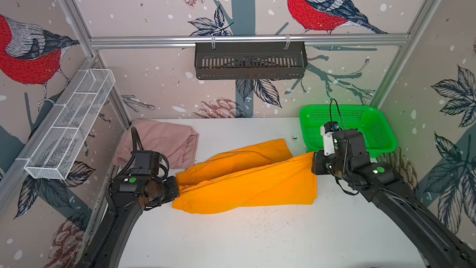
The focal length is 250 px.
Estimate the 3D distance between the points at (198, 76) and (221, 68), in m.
0.17
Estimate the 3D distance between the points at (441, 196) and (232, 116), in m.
0.87
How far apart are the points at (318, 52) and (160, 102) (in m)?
0.73
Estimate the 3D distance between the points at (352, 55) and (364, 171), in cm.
66.8
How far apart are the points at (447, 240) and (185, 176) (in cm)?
79.6
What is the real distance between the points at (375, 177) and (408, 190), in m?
0.06
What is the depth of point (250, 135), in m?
1.17
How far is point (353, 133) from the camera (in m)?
0.59
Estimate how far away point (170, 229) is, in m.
0.90
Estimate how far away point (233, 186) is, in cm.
80.8
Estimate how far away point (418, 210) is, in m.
0.47
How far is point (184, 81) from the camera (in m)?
1.11
